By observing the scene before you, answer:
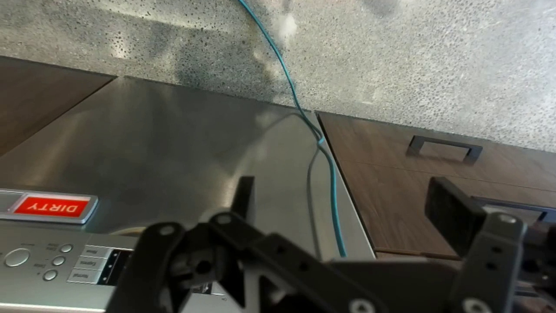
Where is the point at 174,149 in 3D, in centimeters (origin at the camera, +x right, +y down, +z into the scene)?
(-21.0, -1.6, 63.6)

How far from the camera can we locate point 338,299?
0.071 m

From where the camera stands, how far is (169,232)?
10.5 centimetres

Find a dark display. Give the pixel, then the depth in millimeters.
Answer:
(115, 265), 359 millimeters

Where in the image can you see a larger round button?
[17,257]

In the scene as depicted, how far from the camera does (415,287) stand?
0.086 m

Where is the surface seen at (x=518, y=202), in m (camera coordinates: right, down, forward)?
(0.563, 0.106, 0.752)

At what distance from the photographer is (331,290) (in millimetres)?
73

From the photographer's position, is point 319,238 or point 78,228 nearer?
point 78,228

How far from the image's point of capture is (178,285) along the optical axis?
4.18 inches

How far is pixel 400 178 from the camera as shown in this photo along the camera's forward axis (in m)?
0.734

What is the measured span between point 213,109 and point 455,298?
853 millimetres

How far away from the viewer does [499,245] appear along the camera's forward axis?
9.3cm

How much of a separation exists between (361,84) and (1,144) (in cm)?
91.7

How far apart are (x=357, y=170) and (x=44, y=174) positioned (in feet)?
1.918

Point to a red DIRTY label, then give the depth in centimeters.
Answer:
(52, 206), 42.1 centimeters

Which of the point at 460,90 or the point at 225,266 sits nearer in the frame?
the point at 225,266

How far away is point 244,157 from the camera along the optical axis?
2.177 ft

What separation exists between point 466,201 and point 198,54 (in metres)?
0.962

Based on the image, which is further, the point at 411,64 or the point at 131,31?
the point at 411,64
